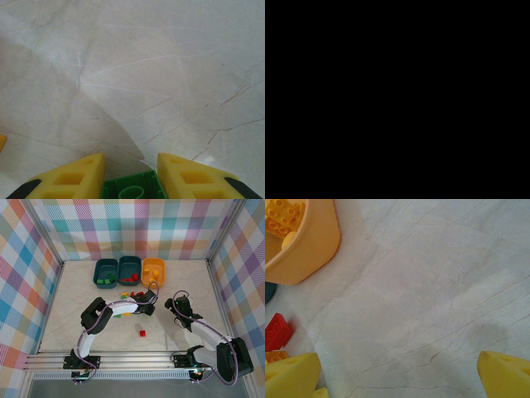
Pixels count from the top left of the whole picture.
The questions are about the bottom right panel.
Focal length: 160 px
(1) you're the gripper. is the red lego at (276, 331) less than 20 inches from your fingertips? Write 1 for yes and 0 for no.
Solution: 1
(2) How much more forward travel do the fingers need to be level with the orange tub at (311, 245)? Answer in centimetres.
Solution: About 14.5 centimetres
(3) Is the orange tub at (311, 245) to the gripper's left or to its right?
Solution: Left
